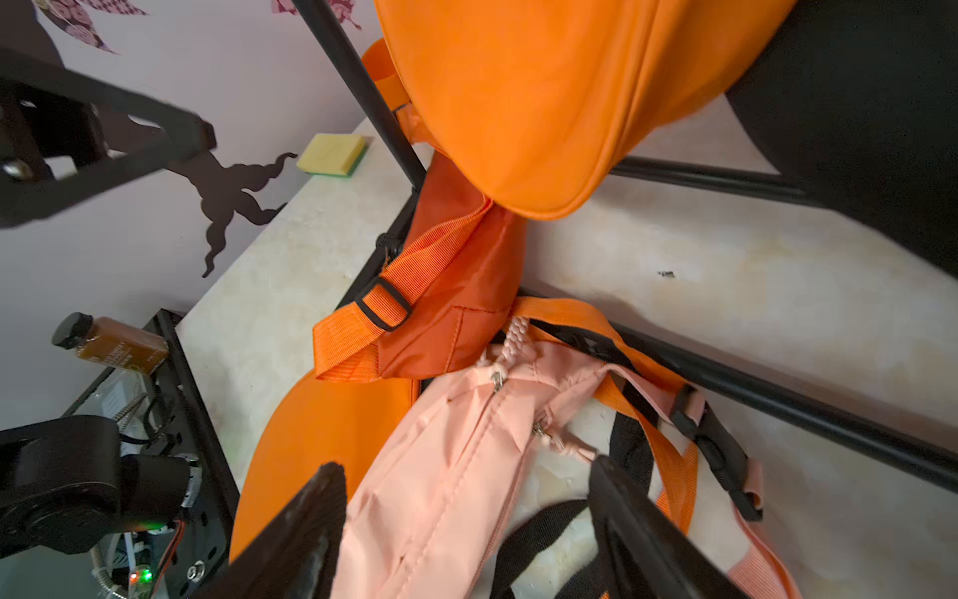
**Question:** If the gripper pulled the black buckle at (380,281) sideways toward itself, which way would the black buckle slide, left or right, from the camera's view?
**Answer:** Right

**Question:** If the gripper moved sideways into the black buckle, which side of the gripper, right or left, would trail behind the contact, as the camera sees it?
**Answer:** Right

